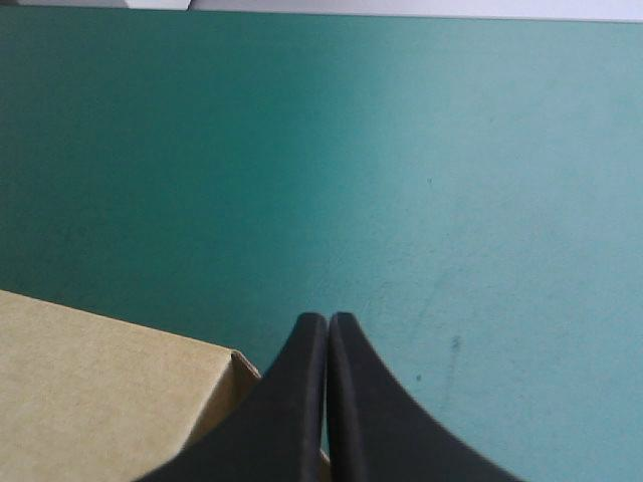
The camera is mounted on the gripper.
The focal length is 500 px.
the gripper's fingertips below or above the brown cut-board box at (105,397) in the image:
above
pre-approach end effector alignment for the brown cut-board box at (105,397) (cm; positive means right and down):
[-9, +6]
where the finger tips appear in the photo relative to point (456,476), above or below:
above
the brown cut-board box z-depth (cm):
20
